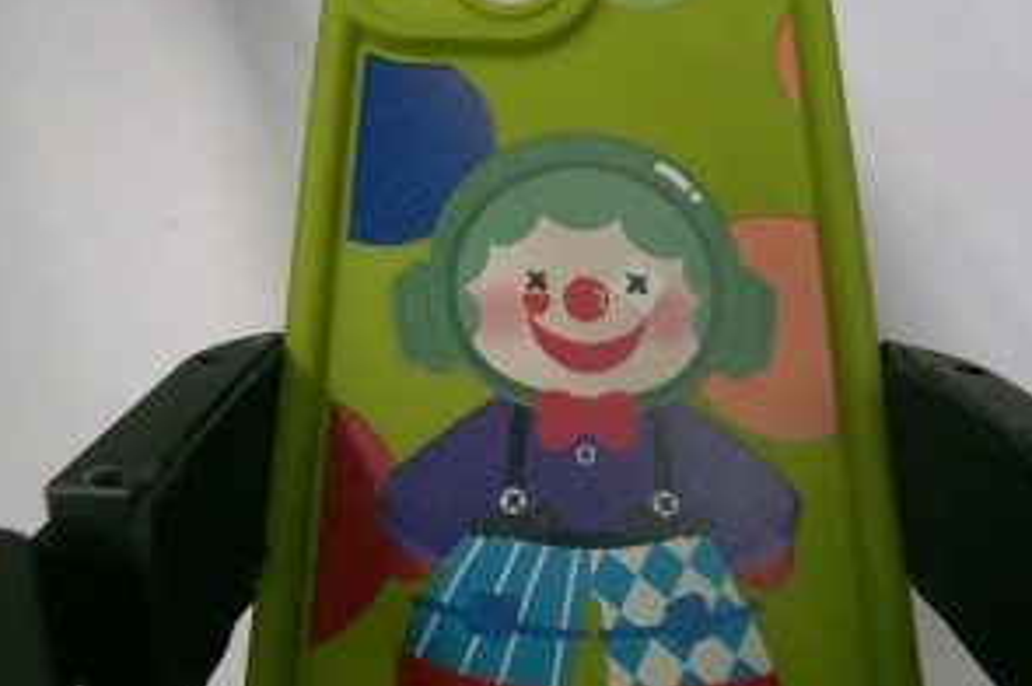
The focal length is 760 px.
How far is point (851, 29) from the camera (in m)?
0.20
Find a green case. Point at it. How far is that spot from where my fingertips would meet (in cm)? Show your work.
Where the fingertips would meet: pixel (559, 380), depth ≈ 11.2 cm
Green case: pixel (585, 554), depth ≈ 7.7 cm
Ahead = object depth − fingertip depth = 7.7 − 11.2 = -3.5 cm
Right of the fingertips ≈ 0.0 cm
Down from the fingertips ≈ 1.5 cm
Total distance = √(ahead² + right² + down²) = √((-3.5)² + 0.0² + 1.5²) = 3.8 cm
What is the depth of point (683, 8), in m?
0.10
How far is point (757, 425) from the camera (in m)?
0.08
